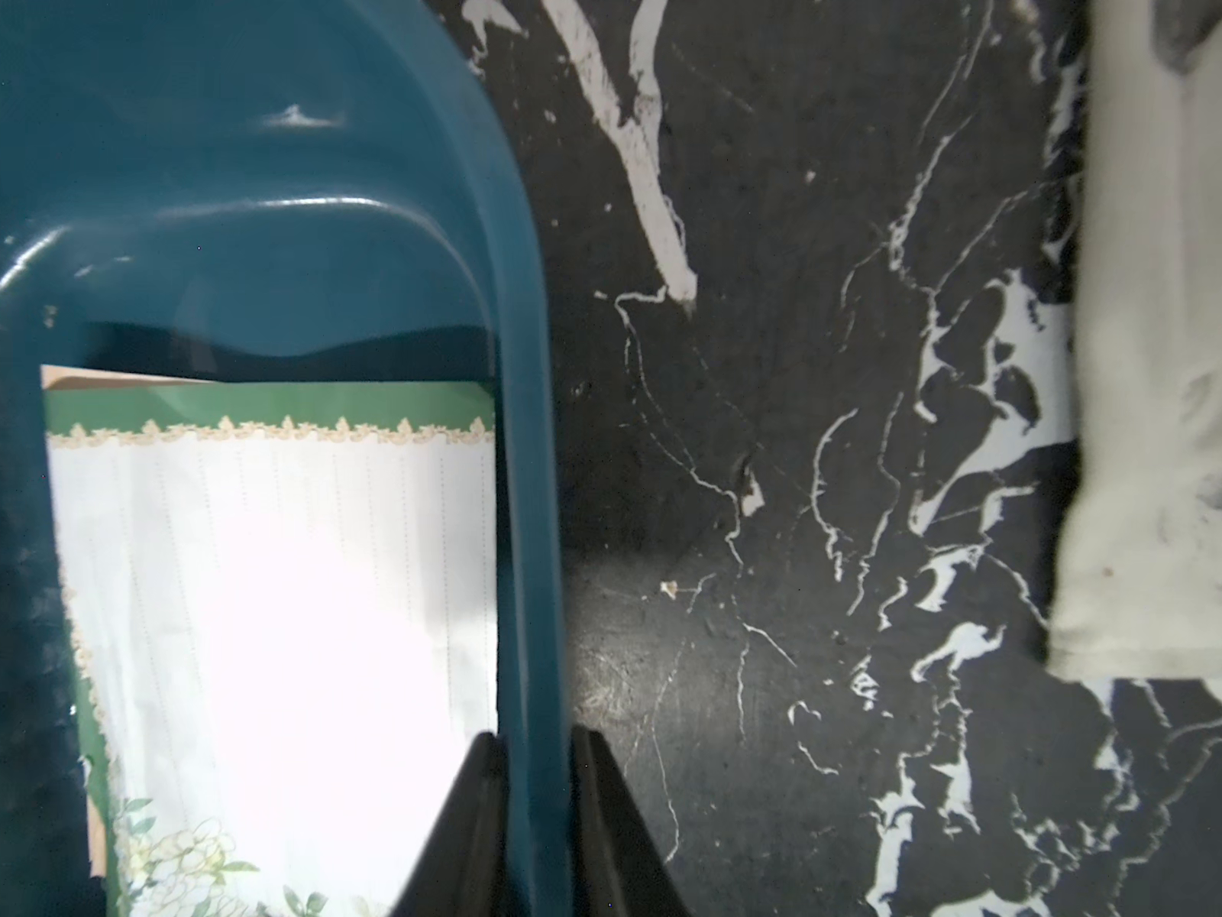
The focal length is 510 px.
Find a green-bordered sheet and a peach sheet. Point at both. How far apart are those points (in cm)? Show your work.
Green-bordered sheet: pixel (274, 595), depth ~ 12.4 cm
Peach sheet: pixel (68, 384), depth ~ 11.8 cm
Gap in the image plane ~ 6.4 cm
Depth gap = 12.4 - 11.8 = 0.6 cm
Straight-line distance = sqrt(gap in the image plane**2 + depth gap**2) = sqrt(6.4**2 + 0.6**2) = 6.4 cm
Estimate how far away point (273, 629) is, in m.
0.126
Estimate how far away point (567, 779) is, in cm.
6.9
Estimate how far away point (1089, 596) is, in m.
0.120
